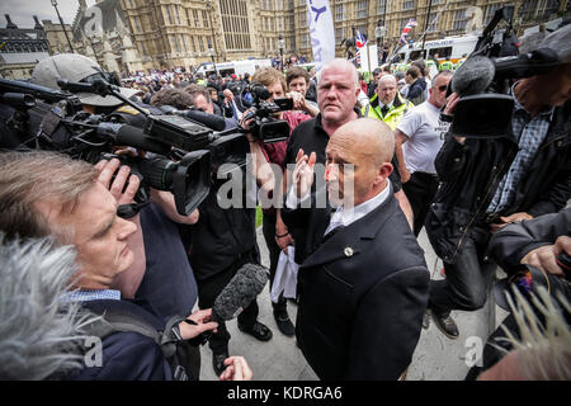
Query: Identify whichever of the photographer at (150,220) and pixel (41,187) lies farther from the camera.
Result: photographer at (150,220)
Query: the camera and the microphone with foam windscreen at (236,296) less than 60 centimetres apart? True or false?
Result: false
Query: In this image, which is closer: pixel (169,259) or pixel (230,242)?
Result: pixel (169,259)
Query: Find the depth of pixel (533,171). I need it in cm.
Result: 107.7
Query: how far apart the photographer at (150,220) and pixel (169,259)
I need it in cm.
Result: 13.7
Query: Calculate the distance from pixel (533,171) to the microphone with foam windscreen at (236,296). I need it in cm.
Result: 116.3
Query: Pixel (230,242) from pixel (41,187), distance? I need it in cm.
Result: 63.1
